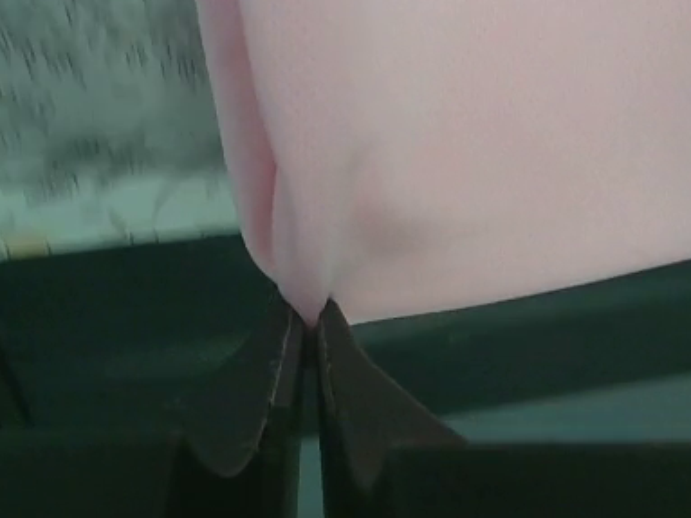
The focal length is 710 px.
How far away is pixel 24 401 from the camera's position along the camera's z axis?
8.90 inches

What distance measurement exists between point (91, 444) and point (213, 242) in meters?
0.159

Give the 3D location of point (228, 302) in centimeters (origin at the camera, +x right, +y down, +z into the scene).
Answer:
(-3.5, 1.3, 21.0)

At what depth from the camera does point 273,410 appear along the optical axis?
86 millimetres

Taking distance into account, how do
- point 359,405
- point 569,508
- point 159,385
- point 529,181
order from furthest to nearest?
point 159,385, point 529,181, point 359,405, point 569,508

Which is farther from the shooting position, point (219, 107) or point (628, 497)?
point (219, 107)

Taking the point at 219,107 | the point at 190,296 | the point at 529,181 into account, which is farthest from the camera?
the point at 190,296

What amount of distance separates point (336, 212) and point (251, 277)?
0.045 metres

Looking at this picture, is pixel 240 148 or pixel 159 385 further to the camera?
pixel 159 385

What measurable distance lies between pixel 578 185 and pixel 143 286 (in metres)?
0.121

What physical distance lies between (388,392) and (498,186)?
0.101 m

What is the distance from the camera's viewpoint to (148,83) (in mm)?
149

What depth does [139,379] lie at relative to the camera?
0.231m

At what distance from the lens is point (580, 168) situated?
185 mm

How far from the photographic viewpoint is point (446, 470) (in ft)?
0.108

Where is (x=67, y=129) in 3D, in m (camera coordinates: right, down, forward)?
(-0.062, -0.029, 0.153)

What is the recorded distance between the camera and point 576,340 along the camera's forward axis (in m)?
0.270

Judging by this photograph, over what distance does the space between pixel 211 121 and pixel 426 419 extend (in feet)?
0.326

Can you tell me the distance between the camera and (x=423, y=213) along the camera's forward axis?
18.0 centimetres

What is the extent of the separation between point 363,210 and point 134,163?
0.184 ft

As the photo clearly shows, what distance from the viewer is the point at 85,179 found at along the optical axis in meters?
0.164

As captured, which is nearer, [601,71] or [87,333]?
[601,71]

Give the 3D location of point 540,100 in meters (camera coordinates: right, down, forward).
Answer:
(0.046, -0.038, 0.168)
